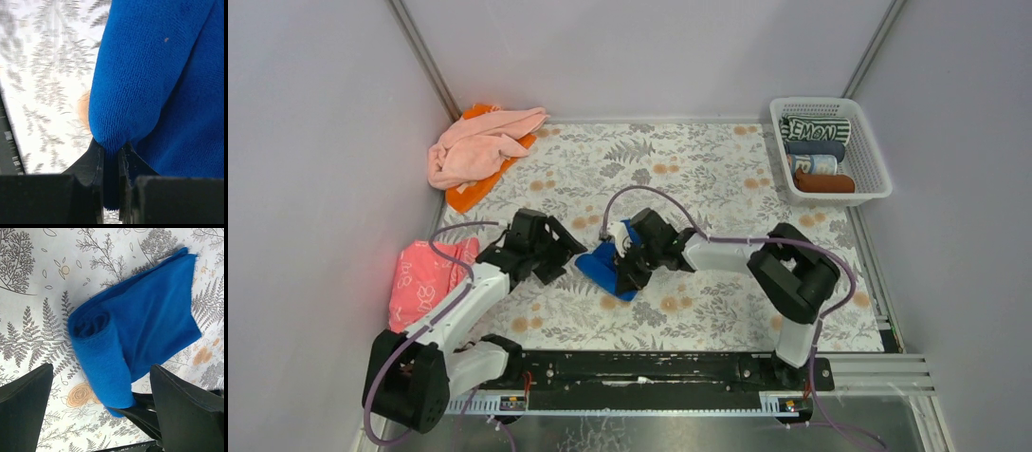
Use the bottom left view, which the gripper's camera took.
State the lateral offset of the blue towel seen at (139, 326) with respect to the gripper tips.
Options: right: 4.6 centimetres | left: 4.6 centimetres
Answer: right: 4.6 centimetres
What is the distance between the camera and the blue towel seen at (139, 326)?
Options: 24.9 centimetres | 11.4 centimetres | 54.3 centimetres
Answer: 24.9 centimetres
